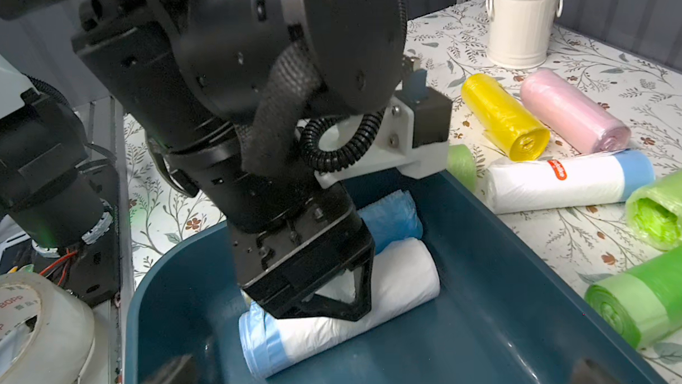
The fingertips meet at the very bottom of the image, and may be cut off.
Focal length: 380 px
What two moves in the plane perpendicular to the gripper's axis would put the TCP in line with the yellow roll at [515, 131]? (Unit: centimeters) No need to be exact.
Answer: 14 cm to the right; 6 cm down
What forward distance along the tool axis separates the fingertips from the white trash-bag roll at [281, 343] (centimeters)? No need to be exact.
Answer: 12 cm
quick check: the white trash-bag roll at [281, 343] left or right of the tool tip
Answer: left
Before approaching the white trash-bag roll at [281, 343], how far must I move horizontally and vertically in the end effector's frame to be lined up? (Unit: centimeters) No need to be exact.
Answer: 7 cm to the left; 13 cm down
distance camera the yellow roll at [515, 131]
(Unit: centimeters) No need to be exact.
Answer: 40 cm
